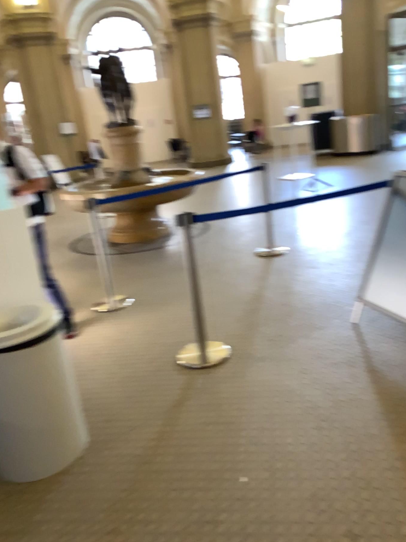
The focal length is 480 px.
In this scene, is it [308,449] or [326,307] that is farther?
[326,307]

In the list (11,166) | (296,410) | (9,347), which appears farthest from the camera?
(11,166)

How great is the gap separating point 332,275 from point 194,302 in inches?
73.6

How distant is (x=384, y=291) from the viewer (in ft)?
9.97

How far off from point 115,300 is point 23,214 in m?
1.85

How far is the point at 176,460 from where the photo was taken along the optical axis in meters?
2.21

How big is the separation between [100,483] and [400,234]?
89.1 inches

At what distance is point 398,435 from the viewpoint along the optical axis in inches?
86.1

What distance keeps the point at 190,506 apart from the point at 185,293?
2553 mm

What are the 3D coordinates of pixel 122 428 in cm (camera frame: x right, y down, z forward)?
(-42, 82, 249)

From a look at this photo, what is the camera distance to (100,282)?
16.1 feet

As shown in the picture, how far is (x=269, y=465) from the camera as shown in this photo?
6.92 feet

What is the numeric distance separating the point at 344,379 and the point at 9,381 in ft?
5.72

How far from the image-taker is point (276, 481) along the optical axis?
2017 mm

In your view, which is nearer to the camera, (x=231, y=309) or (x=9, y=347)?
(x=9, y=347)

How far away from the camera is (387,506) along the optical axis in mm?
1829

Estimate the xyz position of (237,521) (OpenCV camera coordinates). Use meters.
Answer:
(0.13, 0.96, 1.84)

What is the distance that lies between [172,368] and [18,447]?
1.10 meters

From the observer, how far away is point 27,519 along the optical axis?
6.56 ft

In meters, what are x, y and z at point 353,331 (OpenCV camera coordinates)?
(1.01, 0.41, 3.20)

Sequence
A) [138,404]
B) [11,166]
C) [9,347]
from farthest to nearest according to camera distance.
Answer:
[11,166]
[138,404]
[9,347]

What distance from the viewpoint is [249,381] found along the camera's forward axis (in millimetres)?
2785

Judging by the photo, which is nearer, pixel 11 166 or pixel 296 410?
pixel 296 410
